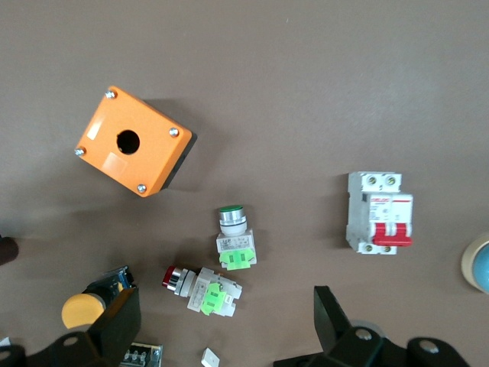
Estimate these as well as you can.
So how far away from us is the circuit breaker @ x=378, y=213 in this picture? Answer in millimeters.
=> I'd say 255 mm.
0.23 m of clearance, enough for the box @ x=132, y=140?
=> yep
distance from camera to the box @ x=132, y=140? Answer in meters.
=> 0.275 m, roughly.
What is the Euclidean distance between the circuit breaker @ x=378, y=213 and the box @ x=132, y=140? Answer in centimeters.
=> About 23.1 cm, straight-line.
